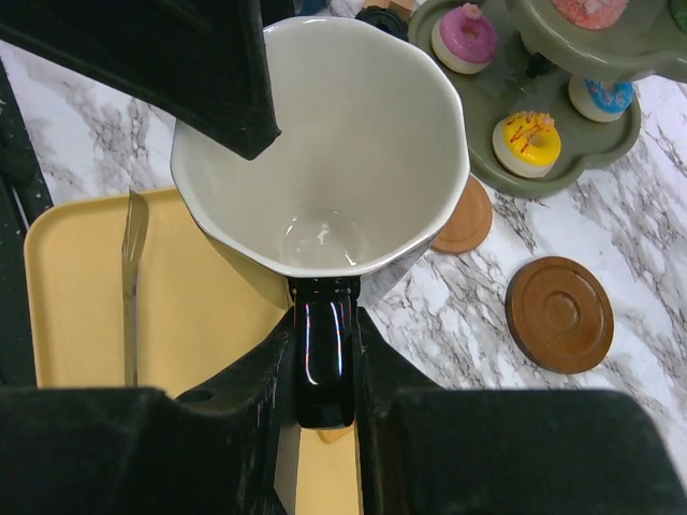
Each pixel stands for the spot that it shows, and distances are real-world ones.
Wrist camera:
the point at (127,65) → the point at (351,128) length - 7.9 cm
camera range to the green stand at (575,162) - 44.1 cm
depth to the point at (151,447) - 3.2 cm
farther from viewpoint the point at (127,65) vs the point at (583,102) - The point at (583,102)
the point at (351,128) depth estimate - 15.4 cm
the point at (545,150) camera distance - 40.8 cm
sensor-to-point at (129,19) distance - 8.7 cm
depth at the point at (219,76) - 9.9 cm
